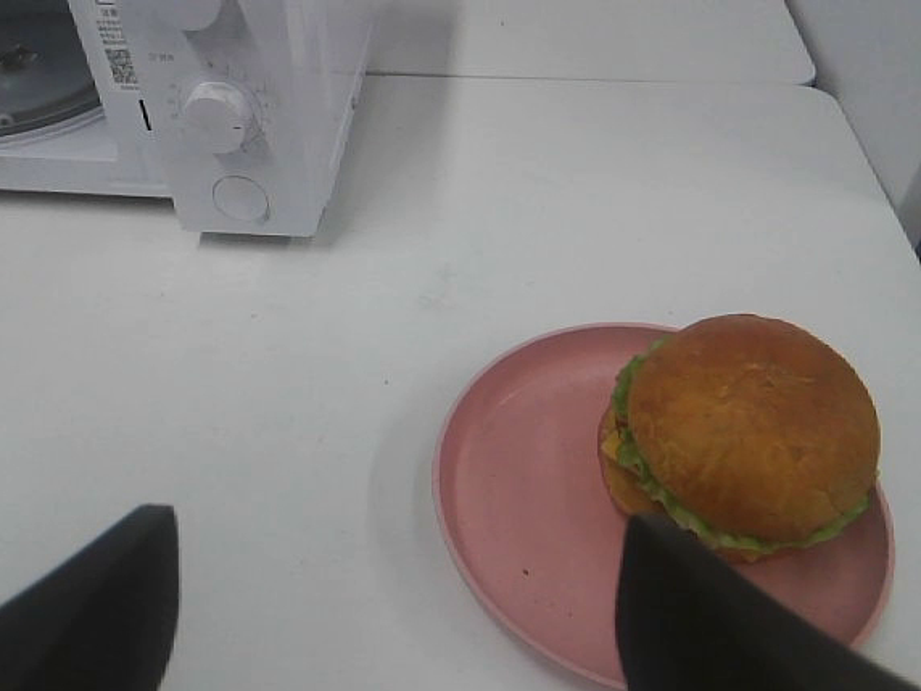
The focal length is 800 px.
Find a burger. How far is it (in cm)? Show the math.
Pixel: (744, 432)
Endpoints: (617, 377), (869, 490)
Size in the image = sqrt((869 - 617)^2 + (490 - 377)^2) = 276 px
Actual size ≈ 10.5 cm
Distance = focal length * actual size / size in the image = 800 * 10.5 / 276 = 30.4 cm
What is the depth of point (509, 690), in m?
0.343
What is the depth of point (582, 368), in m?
0.445
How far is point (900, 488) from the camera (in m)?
0.403
